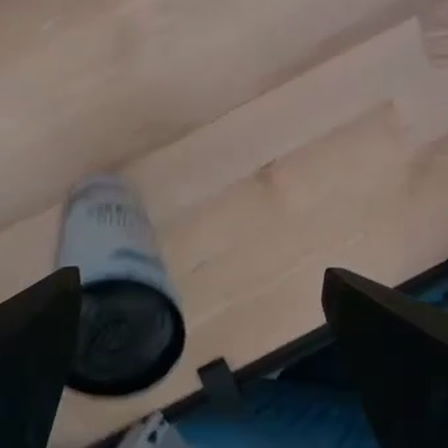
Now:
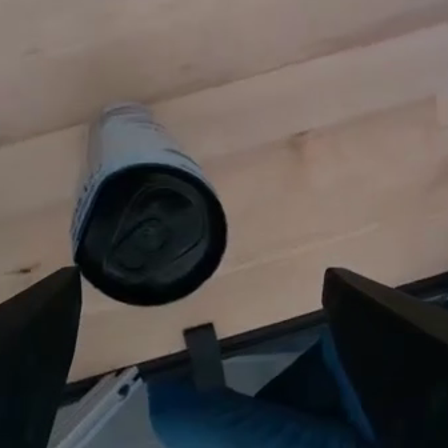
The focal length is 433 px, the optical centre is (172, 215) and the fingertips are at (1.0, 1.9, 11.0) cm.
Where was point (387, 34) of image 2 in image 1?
[328, 55]
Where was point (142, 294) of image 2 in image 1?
[118, 388]
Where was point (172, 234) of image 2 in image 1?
[133, 331]
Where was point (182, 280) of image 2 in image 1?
[152, 365]
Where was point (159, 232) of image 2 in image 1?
[120, 334]
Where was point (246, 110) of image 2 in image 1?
[209, 155]
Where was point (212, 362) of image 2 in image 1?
[230, 395]
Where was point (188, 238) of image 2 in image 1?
[148, 330]
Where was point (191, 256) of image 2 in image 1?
[155, 345]
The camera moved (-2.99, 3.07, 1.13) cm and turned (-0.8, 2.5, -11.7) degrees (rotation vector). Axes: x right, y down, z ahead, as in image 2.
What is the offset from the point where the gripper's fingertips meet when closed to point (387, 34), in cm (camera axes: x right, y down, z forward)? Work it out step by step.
Match in image 1: (328, 55)
Lens distortion: small
Without the rotation = (328, 55) rotated by (0.8, -2.5, 11.7) degrees = (337, 84)
Shift in x = 337 − 387 = -50 px
Pixels from centre = 337 − 172 = 165 px
Depth = (focal length × move right − pixels from centre × move ahead) / shift = (433 × (-2.99) − 165 × 1.13) / (-50) = (-1294.67 − 186.45) / (-50) = -1481.12 / (-50) = 29.6 cm
Right of the camera ≈ 14.9 cm
Down from the camera ≈ -12.5 cm
Offset = (right, down, depth) − fingertips = (14.9, -12.5, 29.6) − (1.0, 1.9, 11.0) = (13.9, -14.4, 18.6) cm
Between the fingers? no
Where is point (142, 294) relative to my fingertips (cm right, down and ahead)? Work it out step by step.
Match in image 1: (118, 388)
Lens distortion: small
Without the rotation = (118, 388) rotated by (0.8, -2.5, 11.7) degrees = (66, 366)
Shift in x = 66 − 142 = -76 px
Pixels from centre = 66 − 172 = -106 px
Depth = (focal length × move right − pixels from centre × move ahead) / shift = (433 × (-2.99) − (-106) × 1.13) / (-76) = (-1294.67 − (-119.78)) / (-76) = -1174.89 / (-76) = 15.5 cm
Right of the camera = (x − centre x) × depth / focal length = (142 − 172) × 15.5 / 433 = -1.1 cm
Down from the camera = (y − centre y) × depth / focal length = (294 − 215) × 15.5 / 433 = 2.8 cm
Offset = (right, down, depth) − fingertips = (-1.1, 2.8, 15.5) − (1.0, 1.9, 11.0) = (-2.1, 0.9, 4.5) cm
Between the fingers? no
